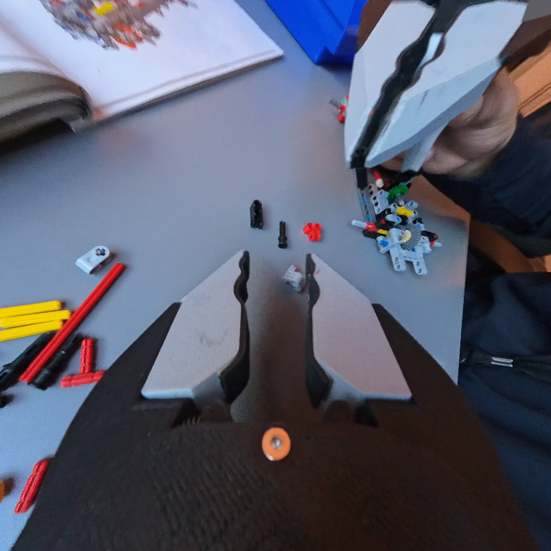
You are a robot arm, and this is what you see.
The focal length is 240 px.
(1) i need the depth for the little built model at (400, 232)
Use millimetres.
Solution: 237 mm.
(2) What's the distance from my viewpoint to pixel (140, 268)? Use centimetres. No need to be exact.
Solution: 14 cm.
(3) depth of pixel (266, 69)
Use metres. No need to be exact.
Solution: 0.28 m.
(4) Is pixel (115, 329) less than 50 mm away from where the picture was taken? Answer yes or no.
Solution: No.
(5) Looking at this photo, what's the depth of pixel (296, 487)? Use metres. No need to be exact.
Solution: 0.04 m.
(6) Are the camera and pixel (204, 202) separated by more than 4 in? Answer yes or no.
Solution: Yes.
